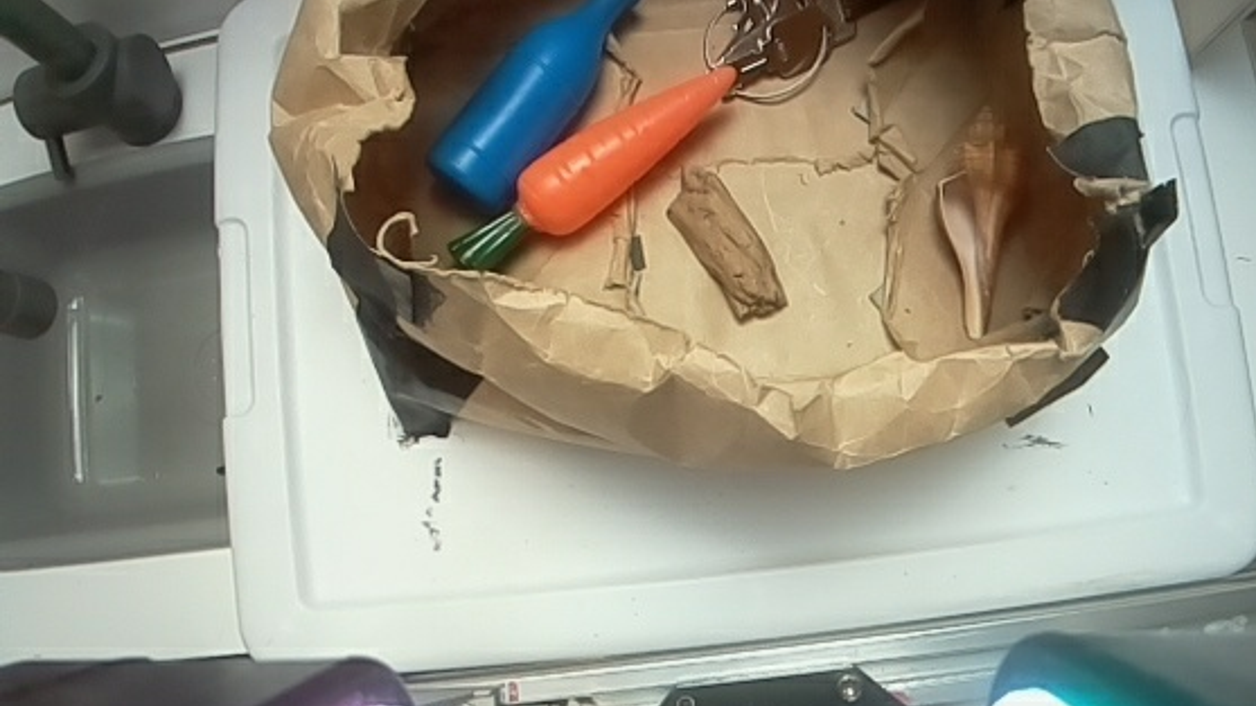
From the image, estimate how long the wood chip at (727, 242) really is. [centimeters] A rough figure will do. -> About 7 cm
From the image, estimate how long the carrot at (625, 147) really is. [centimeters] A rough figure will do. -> About 10 cm
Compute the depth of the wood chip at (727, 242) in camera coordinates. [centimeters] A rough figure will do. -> About 29 cm
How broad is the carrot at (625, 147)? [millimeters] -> About 26 mm
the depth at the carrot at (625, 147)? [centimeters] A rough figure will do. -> About 28 cm
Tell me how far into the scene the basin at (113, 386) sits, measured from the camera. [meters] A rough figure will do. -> About 0.30 m
